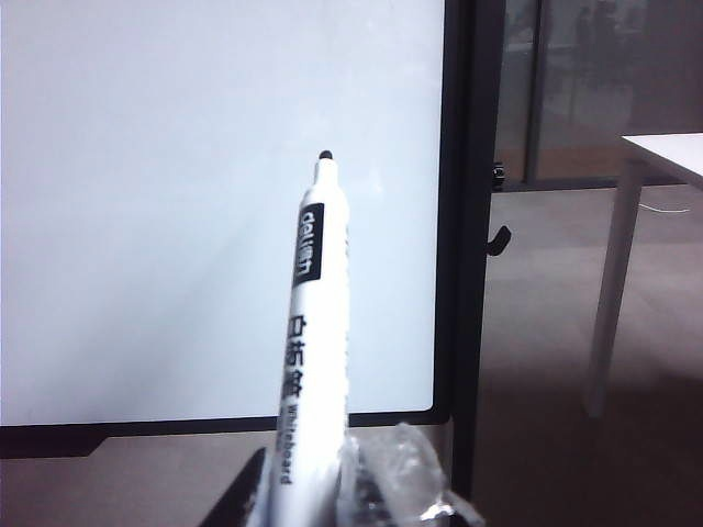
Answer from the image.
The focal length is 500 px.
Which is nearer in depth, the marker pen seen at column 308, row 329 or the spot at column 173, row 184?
The marker pen seen at column 308, row 329.

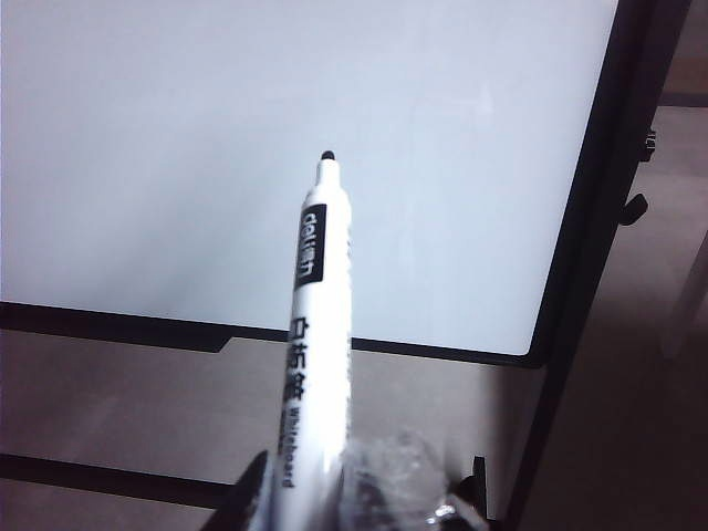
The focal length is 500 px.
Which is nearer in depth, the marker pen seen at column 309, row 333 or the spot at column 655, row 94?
The marker pen seen at column 309, row 333.

